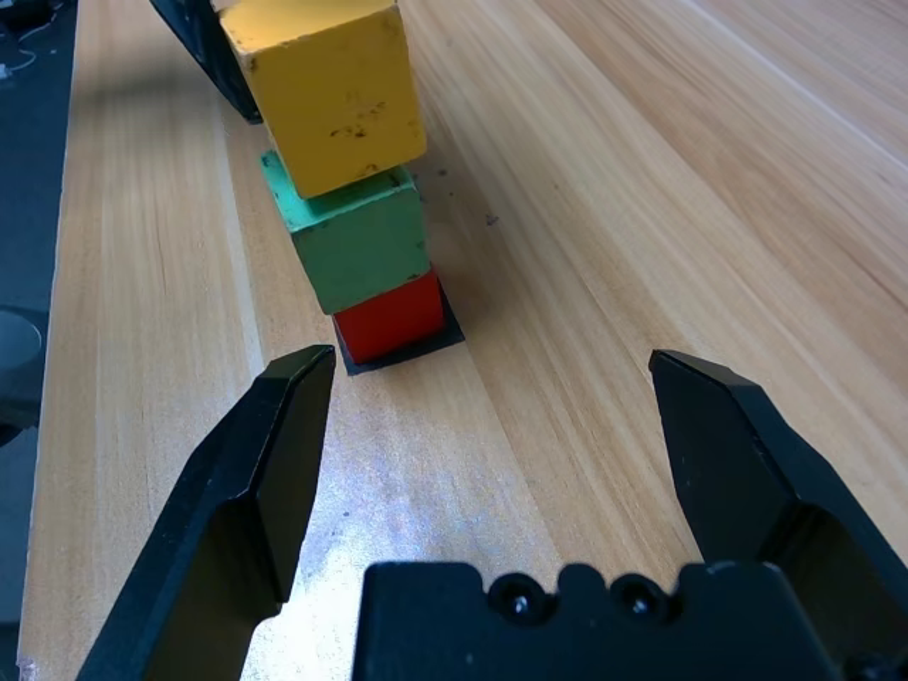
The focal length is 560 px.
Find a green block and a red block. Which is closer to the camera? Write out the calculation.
Green block: at (358, 234), depth: about 16.4 cm
Red block: at (399, 318), depth: about 20.6 cm
Compare the depths: 16.4 < 20.6
Closer to the camera: green block
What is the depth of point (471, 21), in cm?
35.1
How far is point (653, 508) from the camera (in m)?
0.175
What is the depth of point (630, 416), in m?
0.194
